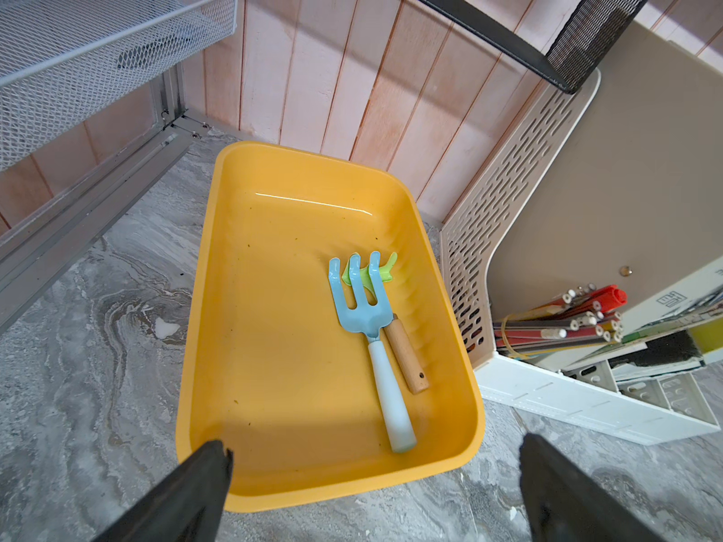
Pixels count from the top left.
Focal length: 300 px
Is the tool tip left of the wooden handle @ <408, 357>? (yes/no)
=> Yes.
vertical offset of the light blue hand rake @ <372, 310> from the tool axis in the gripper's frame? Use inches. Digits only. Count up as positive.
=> -4.2
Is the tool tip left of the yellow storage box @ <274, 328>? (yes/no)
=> No.
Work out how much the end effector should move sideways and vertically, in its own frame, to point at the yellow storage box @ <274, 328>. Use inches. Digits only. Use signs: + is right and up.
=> (-4.0, -4.0)
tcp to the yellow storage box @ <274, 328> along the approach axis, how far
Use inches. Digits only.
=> 7.9
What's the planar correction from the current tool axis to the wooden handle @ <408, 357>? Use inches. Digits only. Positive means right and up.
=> (1.5, -5.4)
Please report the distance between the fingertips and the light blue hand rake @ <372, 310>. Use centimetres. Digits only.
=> 26.2
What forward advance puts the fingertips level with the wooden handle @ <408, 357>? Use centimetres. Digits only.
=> 19.8
